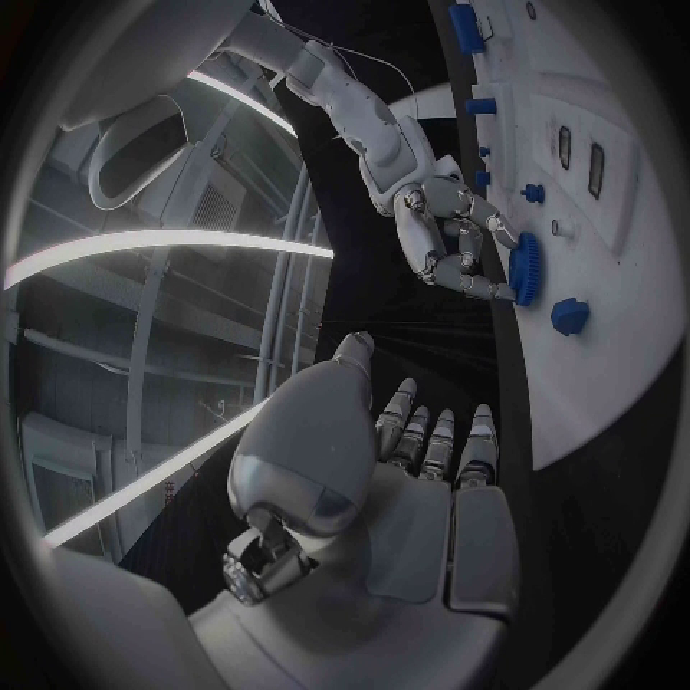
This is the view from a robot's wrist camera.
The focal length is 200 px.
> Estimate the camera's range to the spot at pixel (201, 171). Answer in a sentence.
The distance from the camera to the spot at pixel (201, 171) is 1.55 meters.
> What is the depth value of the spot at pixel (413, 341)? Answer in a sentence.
In this image, the depth of the spot at pixel (413, 341) is roughly 1.04 meters.
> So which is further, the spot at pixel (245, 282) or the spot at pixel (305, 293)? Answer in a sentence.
Of the two, the spot at pixel (245, 282) and the spot at pixel (305, 293), the farther is the spot at pixel (305, 293).
